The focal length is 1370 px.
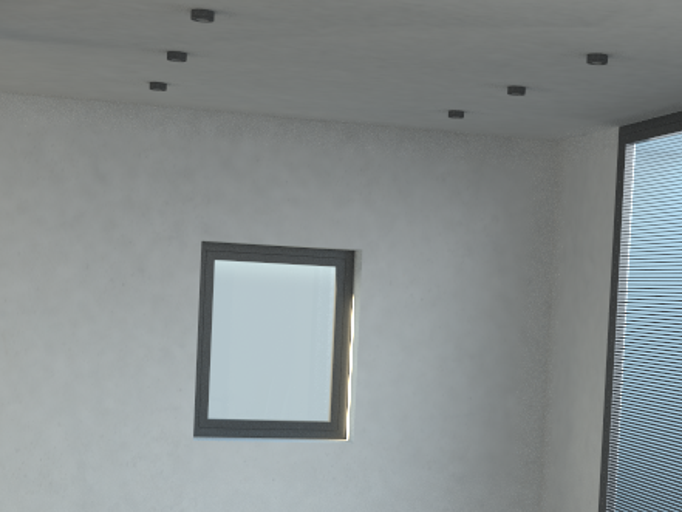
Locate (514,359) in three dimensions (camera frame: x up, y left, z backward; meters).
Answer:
(-0.61, -1.02, -8.00)

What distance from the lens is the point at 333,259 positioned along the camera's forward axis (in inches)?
314

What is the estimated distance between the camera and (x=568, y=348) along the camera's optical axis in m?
7.70

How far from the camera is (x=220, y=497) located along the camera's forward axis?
7625 millimetres

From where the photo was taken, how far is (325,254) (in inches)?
314

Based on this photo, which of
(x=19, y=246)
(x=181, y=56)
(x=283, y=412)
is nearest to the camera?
(x=181, y=56)

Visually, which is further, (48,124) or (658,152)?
(48,124)

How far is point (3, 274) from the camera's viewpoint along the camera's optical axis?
7.42 m

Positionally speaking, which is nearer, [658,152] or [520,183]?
[658,152]

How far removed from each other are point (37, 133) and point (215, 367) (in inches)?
62.4

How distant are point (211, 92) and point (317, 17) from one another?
2094 mm

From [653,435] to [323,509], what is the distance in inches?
82.4

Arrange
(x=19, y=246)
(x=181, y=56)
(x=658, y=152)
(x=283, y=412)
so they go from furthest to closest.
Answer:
1. (x=283, y=412)
2. (x=19, y=246)
3. (x=658, y=152)
4. (x=181, y=56)

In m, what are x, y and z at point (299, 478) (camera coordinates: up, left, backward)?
(-1.25, 0.24, -7.72)

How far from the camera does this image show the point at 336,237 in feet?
25.6

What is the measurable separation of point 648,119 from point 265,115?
212 cm

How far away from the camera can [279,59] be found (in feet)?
19.0

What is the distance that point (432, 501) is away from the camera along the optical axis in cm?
788

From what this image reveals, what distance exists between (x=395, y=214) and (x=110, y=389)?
6.07ft

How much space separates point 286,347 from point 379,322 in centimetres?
56

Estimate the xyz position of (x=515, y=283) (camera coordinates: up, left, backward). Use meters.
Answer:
(-0.16, -1.02, -8.00)

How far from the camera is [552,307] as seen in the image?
7.98 meters

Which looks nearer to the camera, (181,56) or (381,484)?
(181,56)
